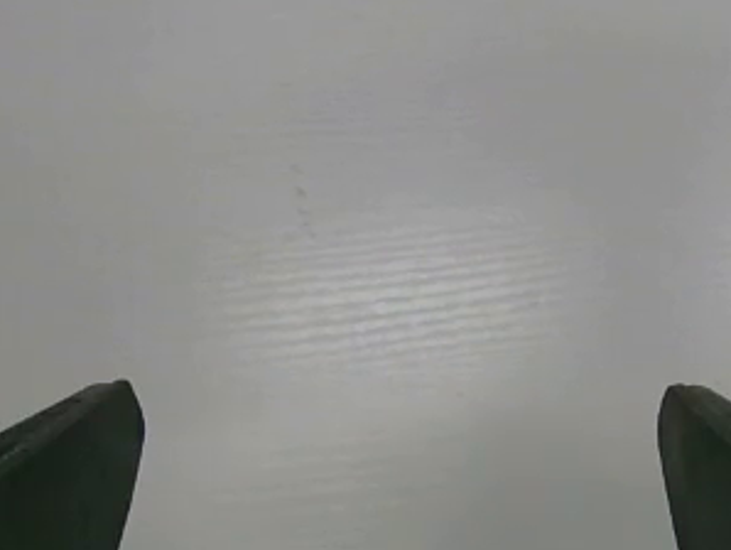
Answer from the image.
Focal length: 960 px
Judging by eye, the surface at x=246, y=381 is 12.7 inches from the camera.
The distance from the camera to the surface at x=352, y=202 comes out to 12.8 inches.
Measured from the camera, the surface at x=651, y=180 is 12.2 inches away.
